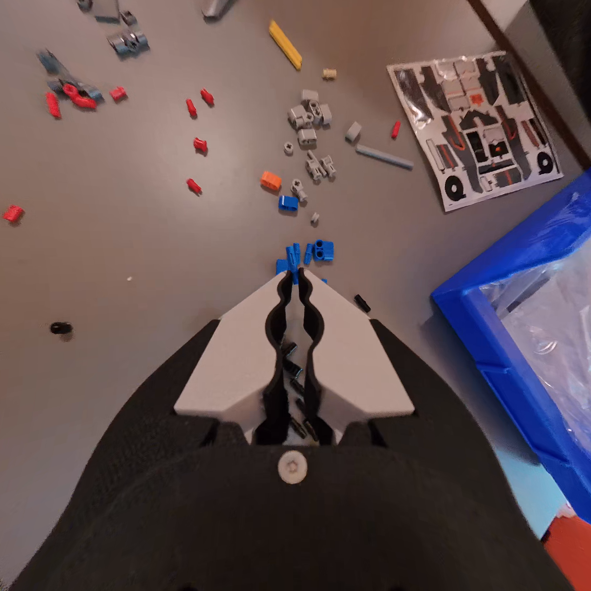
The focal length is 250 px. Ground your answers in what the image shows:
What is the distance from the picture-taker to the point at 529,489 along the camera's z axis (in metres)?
0.213

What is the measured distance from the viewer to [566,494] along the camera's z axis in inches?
7.31

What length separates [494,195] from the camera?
0.798 feet

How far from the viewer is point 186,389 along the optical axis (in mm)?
68

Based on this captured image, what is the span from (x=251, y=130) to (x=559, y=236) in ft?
0.720

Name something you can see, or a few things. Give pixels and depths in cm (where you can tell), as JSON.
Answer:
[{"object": "small blue peg", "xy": [295, 277]}, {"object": "blue bin", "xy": [479, 323], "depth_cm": 16.6}]

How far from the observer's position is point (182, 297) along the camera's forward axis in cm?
17.6

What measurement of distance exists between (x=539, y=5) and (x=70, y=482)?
62.1 centimetres

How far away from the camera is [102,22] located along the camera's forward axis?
0.607ft

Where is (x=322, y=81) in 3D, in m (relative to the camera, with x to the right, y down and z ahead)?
(0.024, -0.189, 0.220)

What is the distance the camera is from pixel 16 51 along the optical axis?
171 mm

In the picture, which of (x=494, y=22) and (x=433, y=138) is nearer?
(x=433, y=138)

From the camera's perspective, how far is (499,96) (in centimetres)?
26.2

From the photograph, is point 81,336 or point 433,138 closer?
point 81,336

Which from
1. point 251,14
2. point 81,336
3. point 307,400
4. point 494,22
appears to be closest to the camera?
point 307,400

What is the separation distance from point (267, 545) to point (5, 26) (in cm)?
32.6

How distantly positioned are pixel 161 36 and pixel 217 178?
121 millimetres

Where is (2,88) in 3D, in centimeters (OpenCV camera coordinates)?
(-19.6, -13.9, 16.6)
